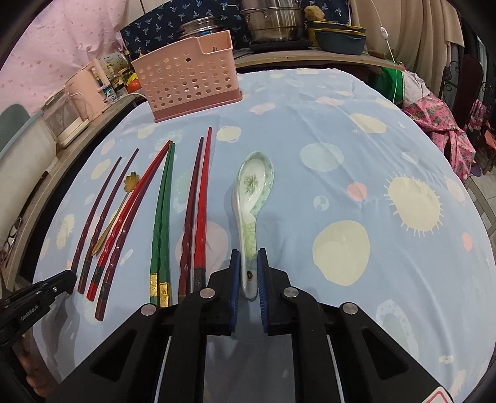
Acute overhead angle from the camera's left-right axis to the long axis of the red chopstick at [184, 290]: 89 degrees
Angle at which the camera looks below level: 50 degrees
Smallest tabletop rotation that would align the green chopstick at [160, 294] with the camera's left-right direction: 79 degrees
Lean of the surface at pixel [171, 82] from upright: 0 degrees
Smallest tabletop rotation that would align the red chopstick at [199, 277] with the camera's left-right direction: 89 degrees
